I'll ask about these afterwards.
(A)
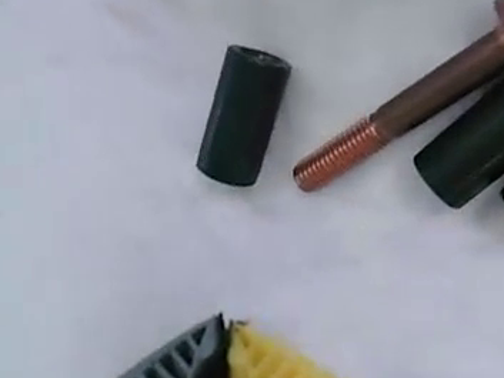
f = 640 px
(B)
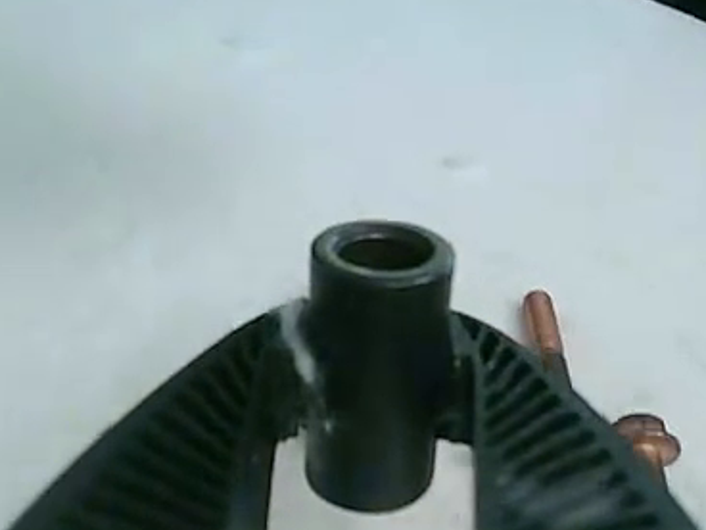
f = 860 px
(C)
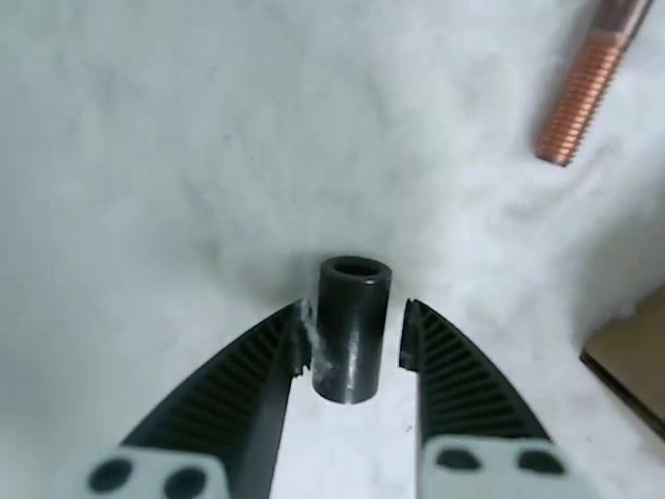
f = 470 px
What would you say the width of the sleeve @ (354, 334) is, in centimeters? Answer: around 1.8 centimeters
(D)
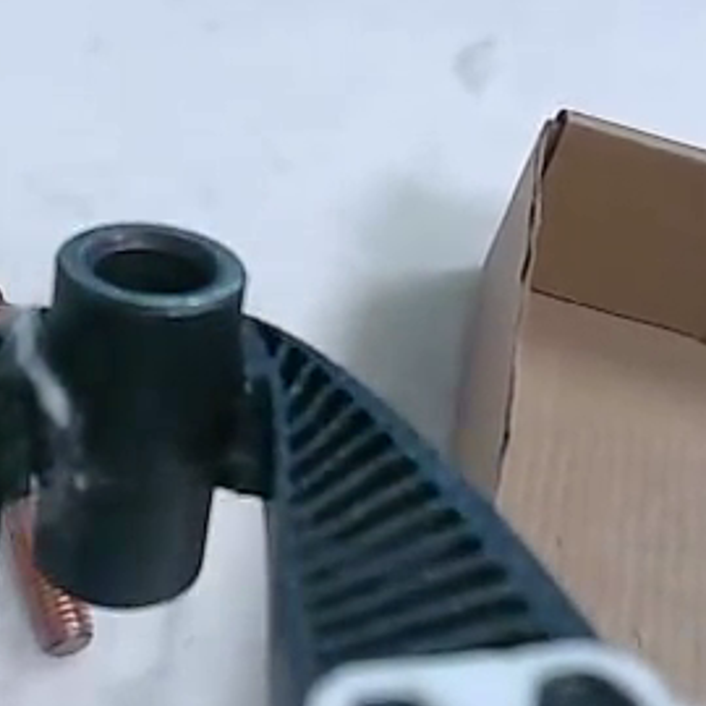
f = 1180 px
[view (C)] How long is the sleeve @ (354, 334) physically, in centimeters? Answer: around 4.0 centimeters
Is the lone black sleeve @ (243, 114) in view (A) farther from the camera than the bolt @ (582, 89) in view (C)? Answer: yep
